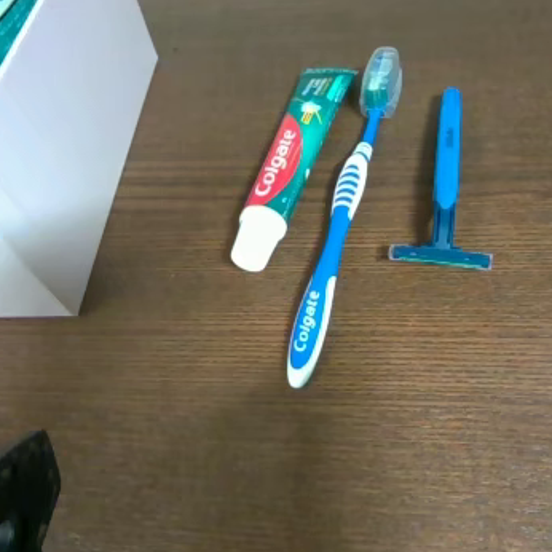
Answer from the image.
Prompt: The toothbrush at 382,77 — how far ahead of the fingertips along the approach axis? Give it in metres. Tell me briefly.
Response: I'd say 0.217 m.

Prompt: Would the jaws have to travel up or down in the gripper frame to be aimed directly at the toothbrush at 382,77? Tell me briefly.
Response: The gripper should go up.

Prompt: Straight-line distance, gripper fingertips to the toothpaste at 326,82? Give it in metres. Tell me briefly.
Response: Distance is 0.239 m.

